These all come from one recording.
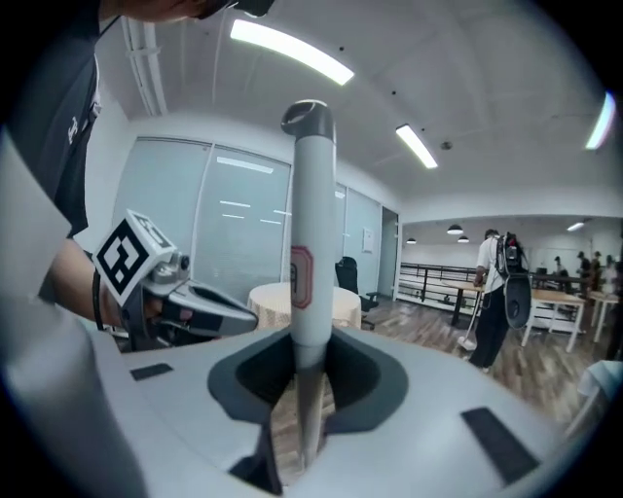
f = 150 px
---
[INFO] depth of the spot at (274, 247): 1.82 m
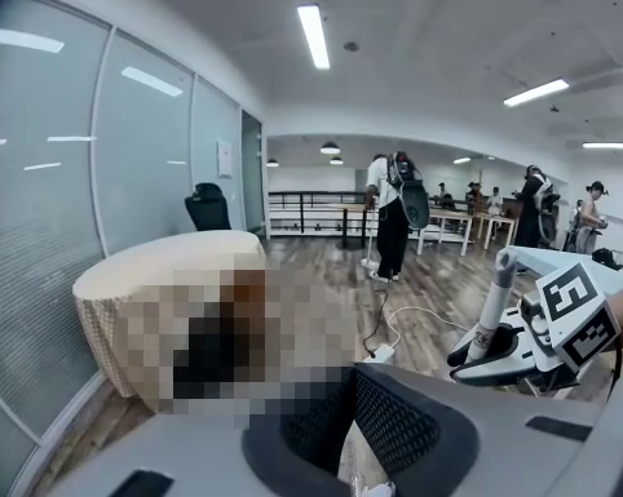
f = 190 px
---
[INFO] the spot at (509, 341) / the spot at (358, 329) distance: 1.30 m
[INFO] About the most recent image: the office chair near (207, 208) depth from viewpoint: 1.65 m
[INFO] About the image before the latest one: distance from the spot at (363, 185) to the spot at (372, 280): 1.91 m
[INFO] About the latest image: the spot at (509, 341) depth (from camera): 0.14 m
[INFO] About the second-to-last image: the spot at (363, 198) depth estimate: 2.62 m
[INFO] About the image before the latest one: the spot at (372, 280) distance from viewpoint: 2.89 m
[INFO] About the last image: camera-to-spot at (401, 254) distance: 1.96 m
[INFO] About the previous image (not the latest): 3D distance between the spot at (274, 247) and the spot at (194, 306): 1.75 m
